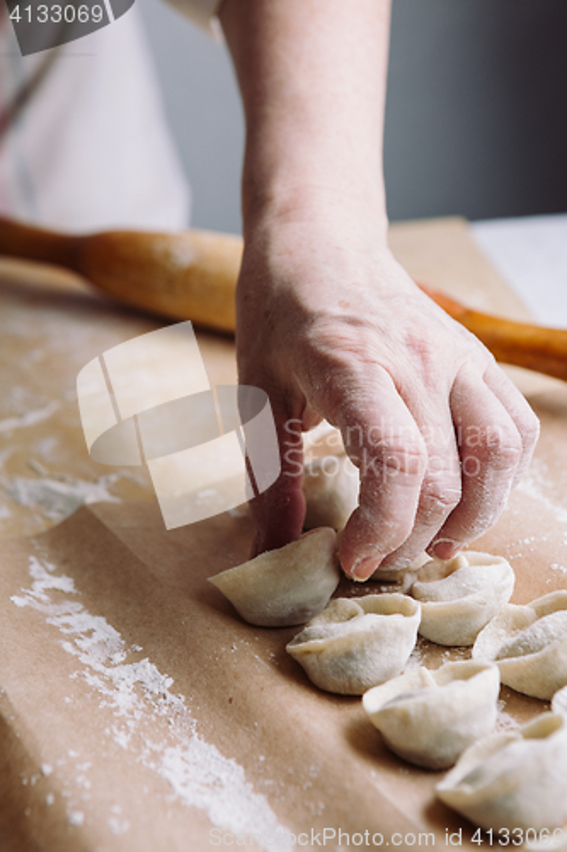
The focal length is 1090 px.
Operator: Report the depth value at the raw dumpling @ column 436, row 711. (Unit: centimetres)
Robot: 38.4 cm or so.
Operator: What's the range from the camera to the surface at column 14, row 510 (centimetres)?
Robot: About 55.2 cm.
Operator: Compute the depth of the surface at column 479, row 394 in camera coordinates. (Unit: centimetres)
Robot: 43.7 cm or so.
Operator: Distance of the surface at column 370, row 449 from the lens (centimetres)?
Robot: It's about 40.8 cm away.
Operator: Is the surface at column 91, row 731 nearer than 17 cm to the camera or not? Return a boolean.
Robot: False
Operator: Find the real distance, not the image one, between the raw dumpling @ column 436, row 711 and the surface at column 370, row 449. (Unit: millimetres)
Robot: Estimated: 97 mm.
